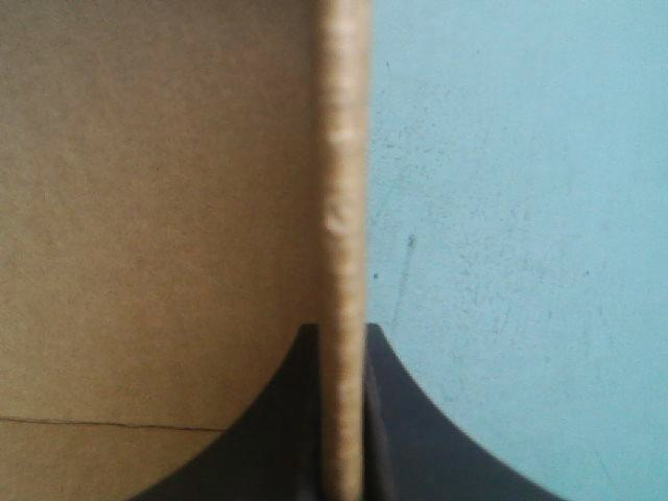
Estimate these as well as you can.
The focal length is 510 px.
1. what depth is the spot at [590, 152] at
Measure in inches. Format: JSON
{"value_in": 16.0}
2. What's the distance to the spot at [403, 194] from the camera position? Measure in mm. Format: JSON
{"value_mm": 389}
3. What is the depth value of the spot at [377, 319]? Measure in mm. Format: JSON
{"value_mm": 366}
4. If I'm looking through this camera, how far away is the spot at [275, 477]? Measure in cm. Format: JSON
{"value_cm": 6.4}
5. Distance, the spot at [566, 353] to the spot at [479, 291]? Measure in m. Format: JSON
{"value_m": 0.073}
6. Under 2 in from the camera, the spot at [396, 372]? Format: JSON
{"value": false}
